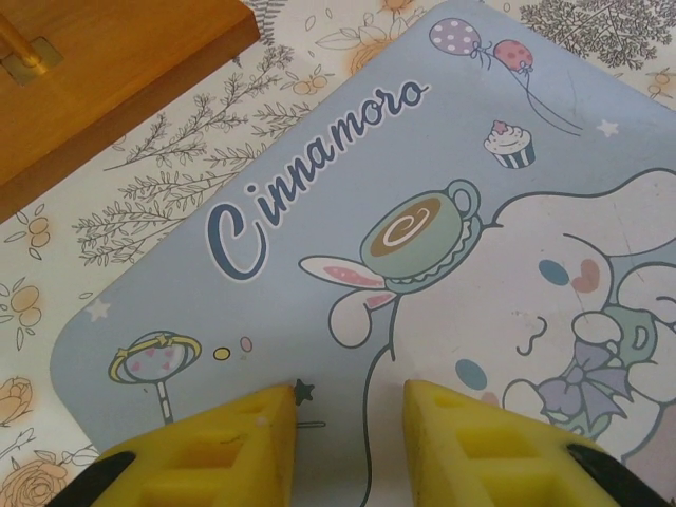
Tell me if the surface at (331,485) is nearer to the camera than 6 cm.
No.
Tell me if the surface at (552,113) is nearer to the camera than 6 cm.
No.
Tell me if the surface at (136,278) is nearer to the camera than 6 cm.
No.
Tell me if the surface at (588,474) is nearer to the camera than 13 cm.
Yes.
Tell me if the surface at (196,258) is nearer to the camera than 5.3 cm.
No.
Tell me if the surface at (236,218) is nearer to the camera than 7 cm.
No.
